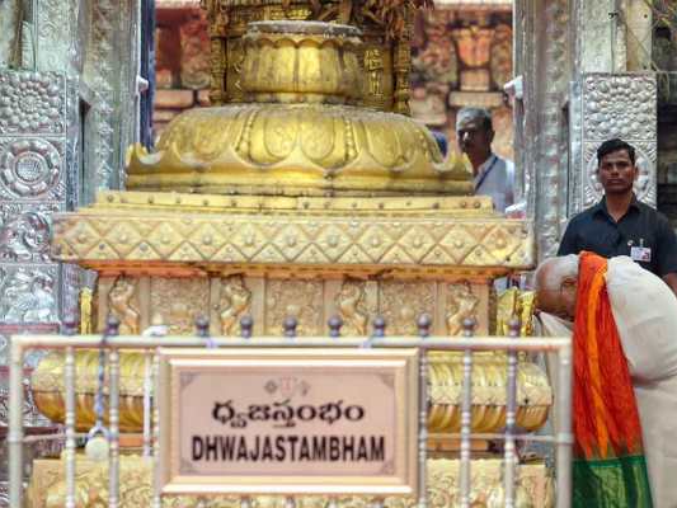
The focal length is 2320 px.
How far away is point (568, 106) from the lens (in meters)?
12.6

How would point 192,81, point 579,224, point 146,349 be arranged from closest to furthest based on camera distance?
1. point 146,349
2. point 579,224
3. point 192,81

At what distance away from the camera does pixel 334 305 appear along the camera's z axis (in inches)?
245

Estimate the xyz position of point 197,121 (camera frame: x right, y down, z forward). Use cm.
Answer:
(-40, -38, 666)

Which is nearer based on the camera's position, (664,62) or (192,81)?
(664,62)

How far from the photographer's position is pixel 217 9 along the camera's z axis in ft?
37.9

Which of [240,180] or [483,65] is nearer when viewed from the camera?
[240,180]

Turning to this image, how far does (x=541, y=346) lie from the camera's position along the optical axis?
5504 mm

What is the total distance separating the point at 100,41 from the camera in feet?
43.4

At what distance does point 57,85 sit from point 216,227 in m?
6.01

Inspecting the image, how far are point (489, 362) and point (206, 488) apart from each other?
1.05 metres

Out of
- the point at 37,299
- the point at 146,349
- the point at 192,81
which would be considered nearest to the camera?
the point at 146,349

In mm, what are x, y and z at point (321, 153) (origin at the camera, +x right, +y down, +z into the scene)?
(-46, -281, 6449)

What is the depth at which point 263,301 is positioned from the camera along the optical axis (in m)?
6.22

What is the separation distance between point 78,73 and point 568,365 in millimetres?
7455

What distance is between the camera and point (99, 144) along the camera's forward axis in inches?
518

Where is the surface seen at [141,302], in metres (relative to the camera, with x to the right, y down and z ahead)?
(-0.53, 0.13, 6.22)

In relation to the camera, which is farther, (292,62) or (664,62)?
(664,62)

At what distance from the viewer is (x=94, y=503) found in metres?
6.06

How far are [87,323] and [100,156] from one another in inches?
272

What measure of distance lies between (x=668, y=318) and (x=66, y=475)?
1.87m

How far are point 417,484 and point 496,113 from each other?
18062 millimetres

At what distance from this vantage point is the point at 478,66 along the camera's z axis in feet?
77.7
